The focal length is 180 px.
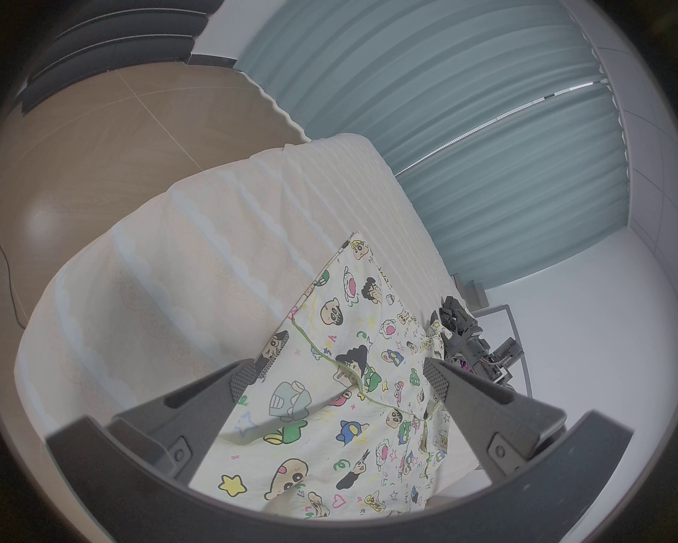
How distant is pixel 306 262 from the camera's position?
0.25m

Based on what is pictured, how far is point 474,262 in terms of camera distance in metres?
1.61

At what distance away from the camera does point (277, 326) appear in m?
0.18

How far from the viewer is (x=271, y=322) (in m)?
0.18

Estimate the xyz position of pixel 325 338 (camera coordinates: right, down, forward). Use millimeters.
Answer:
(-16, 85, 223)

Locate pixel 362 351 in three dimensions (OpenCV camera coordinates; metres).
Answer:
(0.032, 0.106, 0.231)

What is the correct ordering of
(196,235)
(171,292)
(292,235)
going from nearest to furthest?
1. (171,292)
2. (196,235)
3. (292,235)

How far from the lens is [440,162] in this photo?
112.1 cm

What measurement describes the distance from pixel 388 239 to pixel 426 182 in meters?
1.08

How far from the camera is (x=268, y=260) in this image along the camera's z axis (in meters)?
0.20

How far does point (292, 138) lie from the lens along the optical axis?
3.757 feet

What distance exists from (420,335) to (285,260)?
1.364 feet

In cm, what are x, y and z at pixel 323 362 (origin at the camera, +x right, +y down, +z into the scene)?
(-1.8, 10.9, 20.7)

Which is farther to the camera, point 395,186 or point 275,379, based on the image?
point 395,186

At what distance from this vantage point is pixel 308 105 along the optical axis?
107.9 centimetres

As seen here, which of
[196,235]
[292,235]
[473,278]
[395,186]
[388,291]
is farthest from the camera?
[473,278]

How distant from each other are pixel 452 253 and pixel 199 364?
1960mm

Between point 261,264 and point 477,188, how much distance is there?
1648 mm

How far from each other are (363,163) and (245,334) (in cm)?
73.2

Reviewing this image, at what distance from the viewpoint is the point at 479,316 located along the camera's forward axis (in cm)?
160.6

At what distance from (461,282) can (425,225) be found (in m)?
0.88

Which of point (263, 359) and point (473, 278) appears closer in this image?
point (263, 359)

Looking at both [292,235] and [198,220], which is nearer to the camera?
[198,220]
